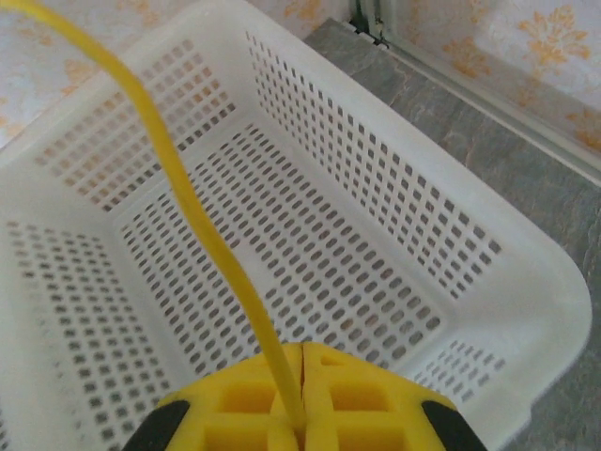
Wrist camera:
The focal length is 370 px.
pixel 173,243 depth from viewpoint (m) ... 0.336
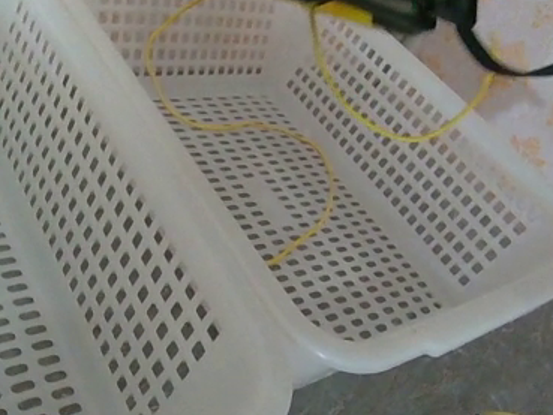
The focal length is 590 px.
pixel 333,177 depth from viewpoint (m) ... 0.497
